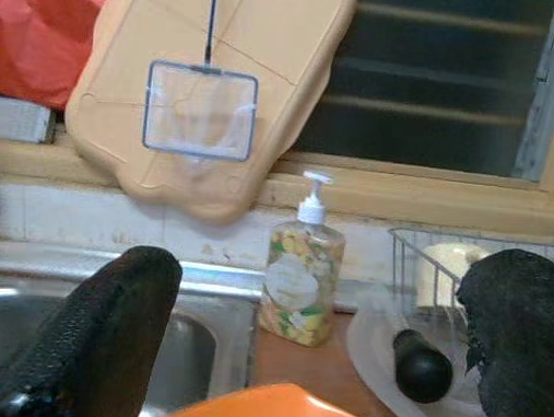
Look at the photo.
Question: Camera-to-spot at pixel x=7, y=41 range?
Answer: 58.6 cm.

Question: Who's closer to the camera, the beige cutting board located at x=223, y=61 or the spot at pixel x=130, y=298?
Answer: The spot at pixel x=130, y=298.

Question: Estimate how far from the lens the spot at pixel x=507, y=227 is.
Answer: 58.4 cm.

Question: Give me the range from the camera to the spot at pixel x=20, y=90.
Answer: 59.9 cm.

Question: The spot at pixel x=422, y=397 — depth?
Answer: 34.1 cm.

